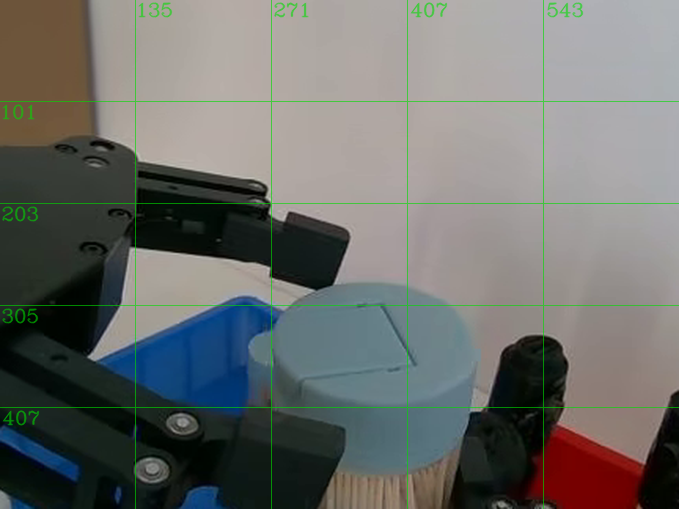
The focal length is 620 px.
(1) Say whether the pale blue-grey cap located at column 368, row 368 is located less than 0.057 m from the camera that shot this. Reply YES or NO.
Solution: NO
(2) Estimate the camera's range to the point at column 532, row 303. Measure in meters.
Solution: 0.523 m
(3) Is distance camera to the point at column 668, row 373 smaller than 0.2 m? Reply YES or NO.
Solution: NO
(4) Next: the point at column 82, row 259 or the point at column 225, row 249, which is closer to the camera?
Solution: the point at column 82, row 259
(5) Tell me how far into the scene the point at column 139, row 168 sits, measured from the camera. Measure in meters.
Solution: 0.174 m
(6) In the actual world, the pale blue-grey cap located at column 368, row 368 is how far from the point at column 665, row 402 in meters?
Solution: 0.454 m
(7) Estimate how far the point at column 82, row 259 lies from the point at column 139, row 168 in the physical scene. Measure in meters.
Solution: 0.046 m
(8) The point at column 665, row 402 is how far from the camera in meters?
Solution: 0.477 m
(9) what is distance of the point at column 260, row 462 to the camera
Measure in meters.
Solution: 0.104 m
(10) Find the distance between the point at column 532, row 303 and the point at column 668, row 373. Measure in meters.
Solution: 0.117 m
